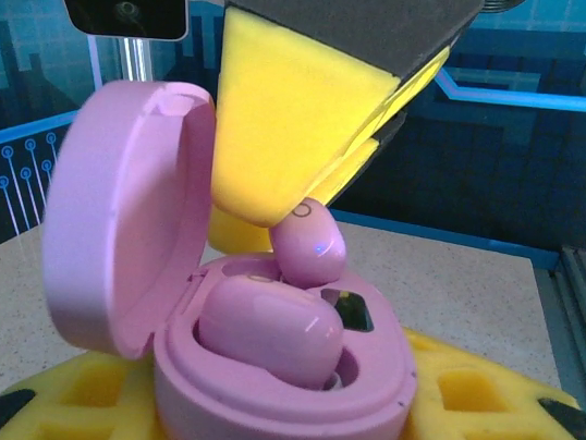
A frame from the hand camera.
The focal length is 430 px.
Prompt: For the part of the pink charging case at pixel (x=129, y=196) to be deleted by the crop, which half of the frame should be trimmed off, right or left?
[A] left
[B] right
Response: [A] left

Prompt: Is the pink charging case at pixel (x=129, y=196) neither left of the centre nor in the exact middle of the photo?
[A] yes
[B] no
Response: [B] no

